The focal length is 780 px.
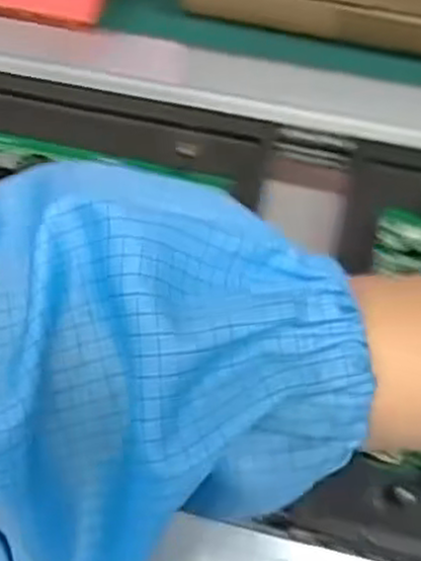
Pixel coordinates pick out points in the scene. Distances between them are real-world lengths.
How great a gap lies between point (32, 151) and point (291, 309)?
322 millimetres

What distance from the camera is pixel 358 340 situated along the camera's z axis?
22.5 centimetres

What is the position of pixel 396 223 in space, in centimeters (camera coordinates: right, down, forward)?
(11.2, -3.5, 47.7)

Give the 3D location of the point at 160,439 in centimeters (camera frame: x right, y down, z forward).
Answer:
(-1.3, 4.0, 20.4)

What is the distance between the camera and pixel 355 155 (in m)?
0.495

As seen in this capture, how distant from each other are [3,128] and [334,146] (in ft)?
0.725

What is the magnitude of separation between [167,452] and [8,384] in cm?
4.5

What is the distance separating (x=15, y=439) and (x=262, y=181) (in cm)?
32.2

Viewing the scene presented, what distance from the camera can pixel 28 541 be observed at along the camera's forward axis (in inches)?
8.89

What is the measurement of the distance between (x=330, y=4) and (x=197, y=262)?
0.956ft

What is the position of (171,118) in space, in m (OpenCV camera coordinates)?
(-0.026, -0.109, 0.516)

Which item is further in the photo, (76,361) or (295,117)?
(295,117)

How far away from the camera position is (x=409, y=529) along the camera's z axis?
43.2 cm

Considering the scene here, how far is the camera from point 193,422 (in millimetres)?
210

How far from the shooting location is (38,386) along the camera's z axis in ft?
0.680

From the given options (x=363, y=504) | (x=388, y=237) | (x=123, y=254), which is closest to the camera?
(x=123, y=254)

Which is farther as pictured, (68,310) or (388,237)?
(388,237)

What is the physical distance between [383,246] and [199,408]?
11.41 inches

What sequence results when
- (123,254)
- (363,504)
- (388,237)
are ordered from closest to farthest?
1. (123,254)
2. (363,504)
3. (388,237)

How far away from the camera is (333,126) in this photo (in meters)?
0.510

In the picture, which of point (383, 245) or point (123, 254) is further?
point (383, 245)

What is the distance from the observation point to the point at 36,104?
1.675 ft

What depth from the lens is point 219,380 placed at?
0.708 feet
